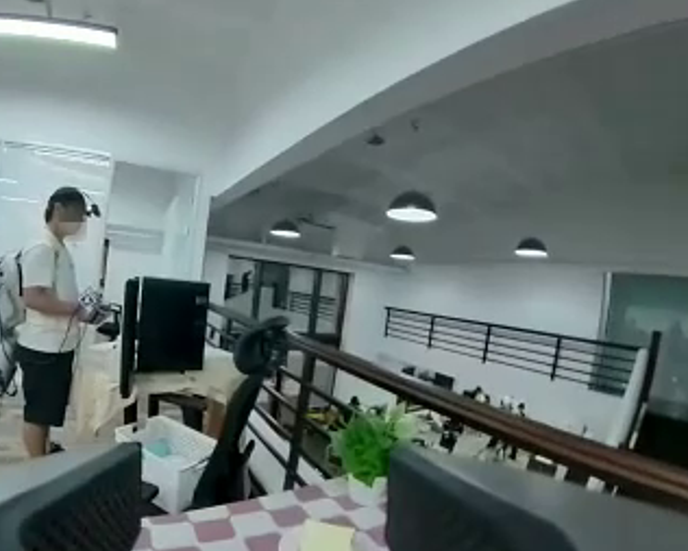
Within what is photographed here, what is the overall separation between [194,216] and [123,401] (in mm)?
2392

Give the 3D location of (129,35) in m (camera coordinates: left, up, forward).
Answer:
(1.961, 2.451, 2.392)

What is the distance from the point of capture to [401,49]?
128.0cm

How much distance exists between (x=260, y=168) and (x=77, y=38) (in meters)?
1.665

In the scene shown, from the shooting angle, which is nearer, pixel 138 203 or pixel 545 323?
pixel 138 203

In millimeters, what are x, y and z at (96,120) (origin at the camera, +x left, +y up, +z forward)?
(2310, 1579, 2451)

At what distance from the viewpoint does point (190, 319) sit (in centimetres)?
148.0

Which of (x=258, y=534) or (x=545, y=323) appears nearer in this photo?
(x=258, y=534)

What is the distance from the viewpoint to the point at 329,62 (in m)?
1.727

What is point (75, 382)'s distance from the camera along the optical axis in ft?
4.473

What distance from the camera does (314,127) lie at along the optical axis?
1795mm

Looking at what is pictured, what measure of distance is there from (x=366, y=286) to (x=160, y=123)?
22.517 feet

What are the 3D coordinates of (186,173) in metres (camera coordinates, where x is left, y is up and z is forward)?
(1.614, 1.111, 3.105)

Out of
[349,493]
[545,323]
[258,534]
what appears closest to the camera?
[258,534]

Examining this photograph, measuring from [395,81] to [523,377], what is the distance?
21.864 ft

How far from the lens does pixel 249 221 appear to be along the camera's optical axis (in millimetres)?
6277

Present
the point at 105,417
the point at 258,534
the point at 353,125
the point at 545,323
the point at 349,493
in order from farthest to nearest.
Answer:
1. the point at 545,323
2. the point at 353,125
3. the point at 105,417
4. the point at 349,493
5. the point at 258,534

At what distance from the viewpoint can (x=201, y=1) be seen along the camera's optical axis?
218.3cm

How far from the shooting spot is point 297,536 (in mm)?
572

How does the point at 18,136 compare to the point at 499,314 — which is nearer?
the point at 18,136

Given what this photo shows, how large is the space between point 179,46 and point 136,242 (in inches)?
87.90

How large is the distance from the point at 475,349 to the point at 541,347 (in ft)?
4.756

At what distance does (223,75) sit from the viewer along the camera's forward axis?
3.226 m
